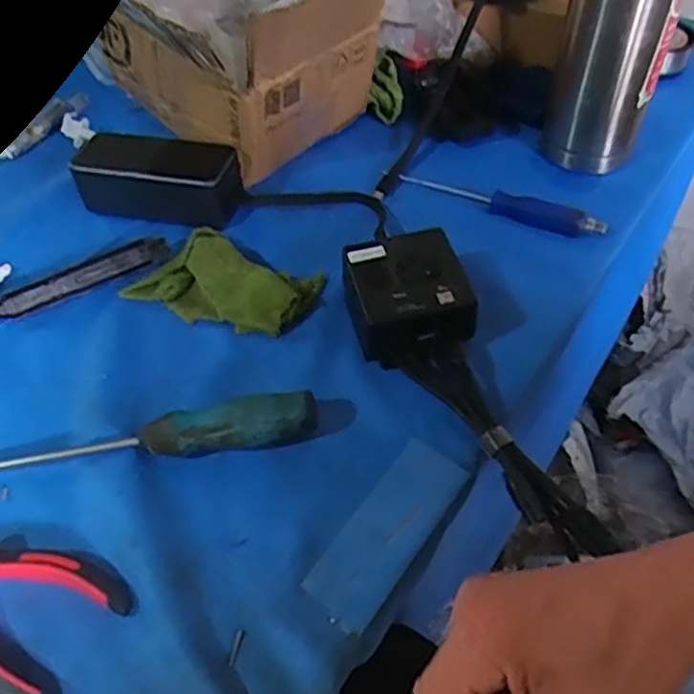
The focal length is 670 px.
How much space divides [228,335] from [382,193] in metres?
0.191

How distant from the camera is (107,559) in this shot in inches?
14.61

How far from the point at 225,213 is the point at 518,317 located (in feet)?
0.803

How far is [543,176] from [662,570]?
1.258 ft

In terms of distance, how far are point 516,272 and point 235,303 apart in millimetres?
210

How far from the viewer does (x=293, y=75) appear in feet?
1.722

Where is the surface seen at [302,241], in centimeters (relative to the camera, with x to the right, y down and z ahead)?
(-3.6, -8.5, 53.6)

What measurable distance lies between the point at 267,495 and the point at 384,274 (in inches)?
6.30

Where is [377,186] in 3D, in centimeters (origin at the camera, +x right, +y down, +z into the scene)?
(2.6, -13.6, 56.8)

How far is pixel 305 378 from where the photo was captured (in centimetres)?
45.1

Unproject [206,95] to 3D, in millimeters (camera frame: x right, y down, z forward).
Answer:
(-112, -199, 530)

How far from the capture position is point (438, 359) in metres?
0.431

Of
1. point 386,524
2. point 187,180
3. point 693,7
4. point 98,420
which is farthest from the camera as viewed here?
point 693,7

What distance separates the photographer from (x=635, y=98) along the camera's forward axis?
1.714 feet

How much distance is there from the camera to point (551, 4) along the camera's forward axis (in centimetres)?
61.9

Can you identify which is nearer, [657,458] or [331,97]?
[331,97]

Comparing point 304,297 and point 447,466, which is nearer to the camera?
point 447,466

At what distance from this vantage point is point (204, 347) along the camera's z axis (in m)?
0.463

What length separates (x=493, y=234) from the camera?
0.522 metres

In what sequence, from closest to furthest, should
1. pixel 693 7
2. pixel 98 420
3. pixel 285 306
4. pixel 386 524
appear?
pixel 386 524, pixel 98 420, pixel 285 306, pixel 693 7

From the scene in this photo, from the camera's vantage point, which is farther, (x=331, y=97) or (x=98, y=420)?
(x=331, y=97)

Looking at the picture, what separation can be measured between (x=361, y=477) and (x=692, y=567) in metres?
0.188

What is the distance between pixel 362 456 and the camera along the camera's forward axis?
409 mm
